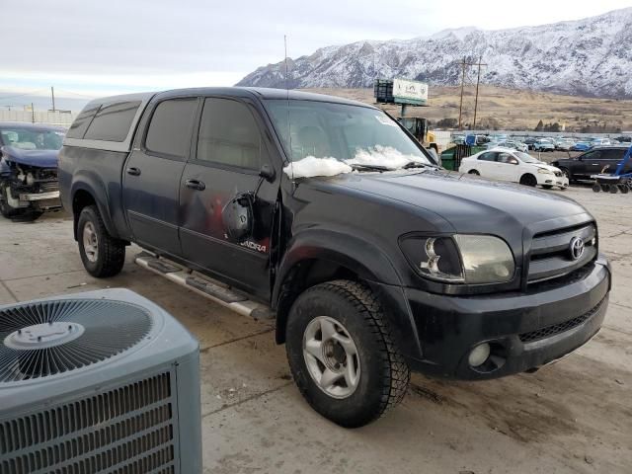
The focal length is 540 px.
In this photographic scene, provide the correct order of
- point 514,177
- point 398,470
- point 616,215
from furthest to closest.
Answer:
point 514,177
point 616,215
point 398,470

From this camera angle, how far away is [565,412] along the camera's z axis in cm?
324

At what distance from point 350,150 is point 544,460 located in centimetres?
221

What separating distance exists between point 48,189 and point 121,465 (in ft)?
30.3

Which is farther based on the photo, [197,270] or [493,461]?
[197,270]

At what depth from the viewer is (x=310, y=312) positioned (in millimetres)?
2930

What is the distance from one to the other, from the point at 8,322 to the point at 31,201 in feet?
28.6

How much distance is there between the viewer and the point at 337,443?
9.20 ft

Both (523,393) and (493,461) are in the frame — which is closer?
(493,461)

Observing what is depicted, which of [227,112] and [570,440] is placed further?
[227,112]

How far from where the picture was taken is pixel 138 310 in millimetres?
1678

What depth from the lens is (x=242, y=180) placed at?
3.50m

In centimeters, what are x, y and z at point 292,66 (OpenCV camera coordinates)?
(-15, -113, 355)

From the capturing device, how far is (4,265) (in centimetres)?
621

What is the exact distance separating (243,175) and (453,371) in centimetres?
183

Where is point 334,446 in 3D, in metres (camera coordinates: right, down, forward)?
(0.09, 1.09, 2.78)

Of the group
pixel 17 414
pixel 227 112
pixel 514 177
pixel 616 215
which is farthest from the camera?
pixel 514 177

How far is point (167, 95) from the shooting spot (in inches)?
178

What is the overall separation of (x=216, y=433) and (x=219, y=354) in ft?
3.38

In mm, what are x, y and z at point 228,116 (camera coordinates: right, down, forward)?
(-621, -860, 3807)

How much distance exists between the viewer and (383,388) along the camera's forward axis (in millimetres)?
2629

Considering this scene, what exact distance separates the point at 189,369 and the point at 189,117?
10.1 ft

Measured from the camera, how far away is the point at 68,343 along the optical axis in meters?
1.40
